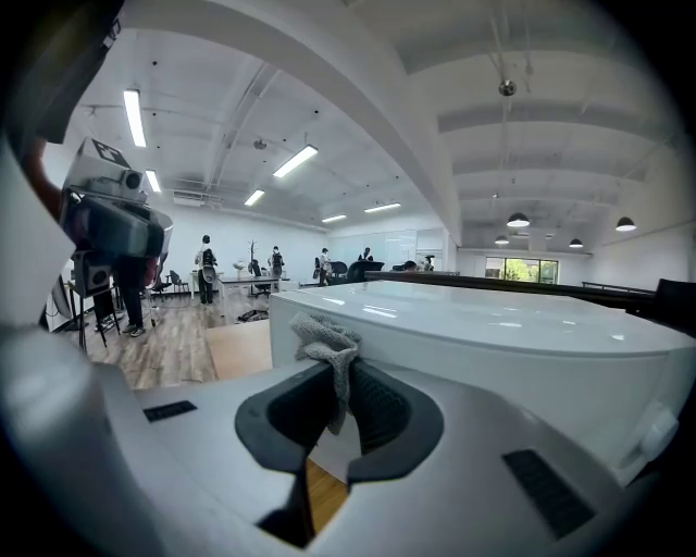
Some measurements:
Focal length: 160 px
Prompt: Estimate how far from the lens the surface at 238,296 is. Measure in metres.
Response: Looks like 4.58 metres.

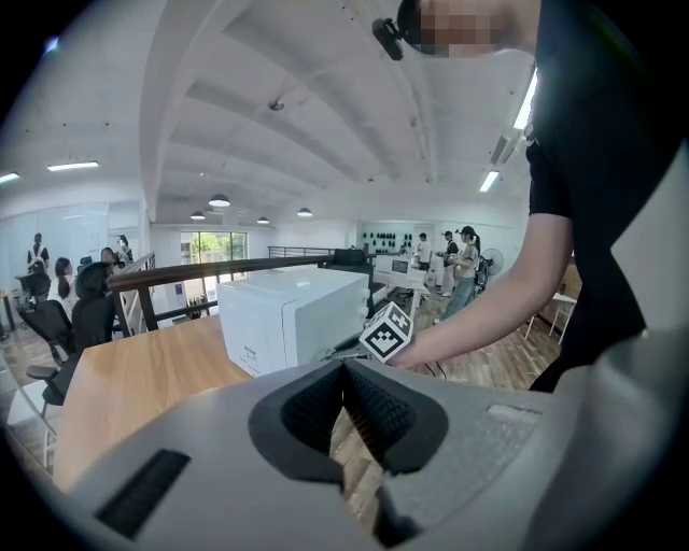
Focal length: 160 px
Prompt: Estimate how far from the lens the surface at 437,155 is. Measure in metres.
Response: Looks like 3.07 metres.

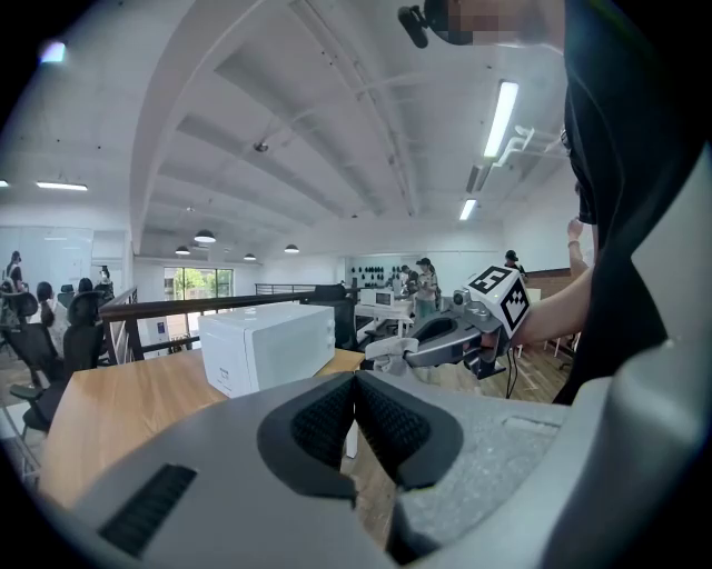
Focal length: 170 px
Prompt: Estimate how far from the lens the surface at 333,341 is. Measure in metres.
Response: Looks like 0.76 metres.

